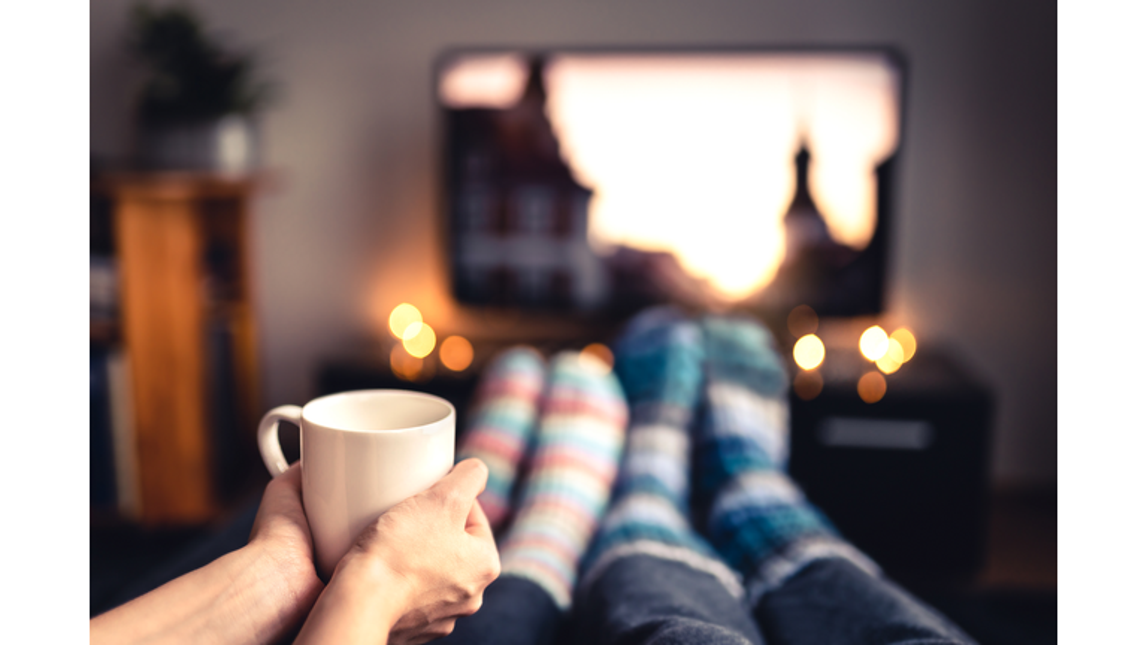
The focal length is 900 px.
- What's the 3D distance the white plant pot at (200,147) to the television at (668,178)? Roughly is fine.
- About 32 inches
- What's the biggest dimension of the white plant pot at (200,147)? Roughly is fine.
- About 8 inches
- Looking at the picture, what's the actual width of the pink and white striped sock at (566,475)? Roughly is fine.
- About 3 inches
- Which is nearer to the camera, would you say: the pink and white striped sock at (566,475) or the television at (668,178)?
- The pink and white striped sock
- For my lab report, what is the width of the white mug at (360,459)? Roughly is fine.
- About 3 inches
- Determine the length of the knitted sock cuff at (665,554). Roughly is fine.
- About 5 inches
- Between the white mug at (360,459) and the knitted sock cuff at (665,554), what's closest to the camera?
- The white mug
